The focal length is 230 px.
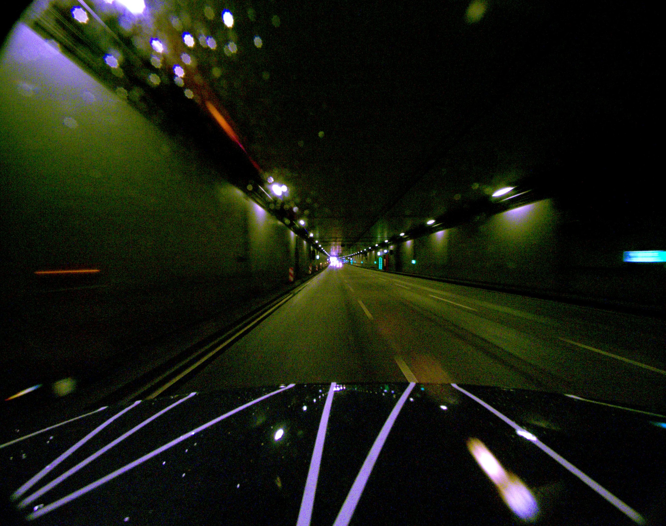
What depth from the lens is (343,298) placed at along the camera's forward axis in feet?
37.5

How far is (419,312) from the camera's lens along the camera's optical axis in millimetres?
7975

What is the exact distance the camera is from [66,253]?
10.1ft

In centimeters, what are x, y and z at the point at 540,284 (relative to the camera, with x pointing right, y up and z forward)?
(900, -85, 1022)

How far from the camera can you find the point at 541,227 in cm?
1019

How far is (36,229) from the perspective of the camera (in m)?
2.77

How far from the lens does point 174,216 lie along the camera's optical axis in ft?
16.9

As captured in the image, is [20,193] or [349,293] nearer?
[20,193]

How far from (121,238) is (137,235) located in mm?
315

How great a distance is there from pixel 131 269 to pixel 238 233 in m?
4.61

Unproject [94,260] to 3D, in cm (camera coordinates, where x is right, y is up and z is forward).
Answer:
(-352, 7, 343)

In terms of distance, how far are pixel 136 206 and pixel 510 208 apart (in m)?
14.5

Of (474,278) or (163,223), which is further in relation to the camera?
(474,278)

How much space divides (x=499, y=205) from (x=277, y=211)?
12328 mm

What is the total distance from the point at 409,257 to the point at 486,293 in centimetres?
1630

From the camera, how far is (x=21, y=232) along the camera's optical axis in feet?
8.67

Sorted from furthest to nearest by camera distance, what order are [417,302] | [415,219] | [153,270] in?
[415,219] > [417,302] > [153,270]

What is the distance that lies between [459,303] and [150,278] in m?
10.5

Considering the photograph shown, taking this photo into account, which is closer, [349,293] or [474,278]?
[349,293]

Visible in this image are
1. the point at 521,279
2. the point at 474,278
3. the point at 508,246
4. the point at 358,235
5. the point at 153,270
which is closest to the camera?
the point at 153,270

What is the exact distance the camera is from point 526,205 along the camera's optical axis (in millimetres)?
10995

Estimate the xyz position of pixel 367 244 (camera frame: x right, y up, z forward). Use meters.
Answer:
(5.83, 3.65, 41.32)

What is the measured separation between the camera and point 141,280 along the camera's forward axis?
427 centimetres
